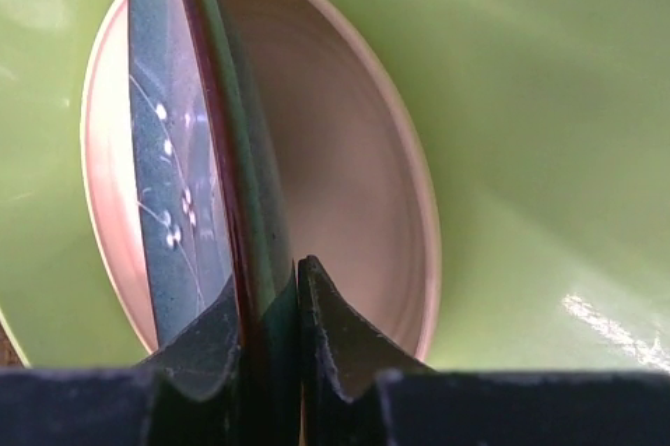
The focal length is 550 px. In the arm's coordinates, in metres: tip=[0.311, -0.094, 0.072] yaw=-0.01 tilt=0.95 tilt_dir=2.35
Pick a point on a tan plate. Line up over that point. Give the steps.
Tan plate: at (357, 190)
Where the gripper would land: (362, 236)
Gap right in the image: about -0.004 m
Gap up in the image: about 0.014 m
Image right, in the arm's axes = (cos(yaw), sin(yaw)) = (cos(-0.01), sin(-0.01)) = (1.000, -0.010)
Image up, in the arm's axes = (-sin(yaw), cos(yaw)) = (0.010, 1.000)
Move = gap right * image right + gap up * image up = -0.004 * (1.000, -0.010) + 0.014 * (0.010, 1.000) = (-0.004, 0.014) m
Target = tip + move = (0.311, -0.094) + (-0.004, 0.014) = (0.307, -0.080) m
Distance to move = sqrt((-0.004)^2 + 0.014^2) = 0.015 m
Lined up before the move (within 0.02 m)? 0.015 < 0.02, so yes
